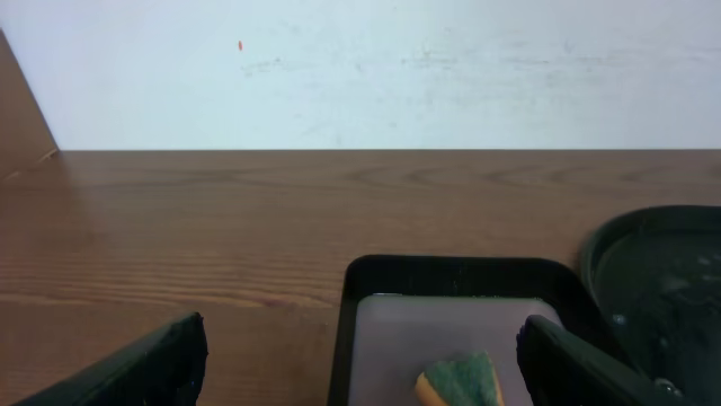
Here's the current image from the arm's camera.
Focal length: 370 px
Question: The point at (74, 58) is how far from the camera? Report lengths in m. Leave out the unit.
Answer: 0.55

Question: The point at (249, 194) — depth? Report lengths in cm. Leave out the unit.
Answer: 49

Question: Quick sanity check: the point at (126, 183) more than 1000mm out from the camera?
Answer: No.

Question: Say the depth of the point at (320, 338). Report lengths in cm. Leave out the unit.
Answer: 29

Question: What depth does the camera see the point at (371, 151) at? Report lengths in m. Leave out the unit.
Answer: 0.60

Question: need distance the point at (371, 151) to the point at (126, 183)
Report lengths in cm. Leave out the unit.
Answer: 37

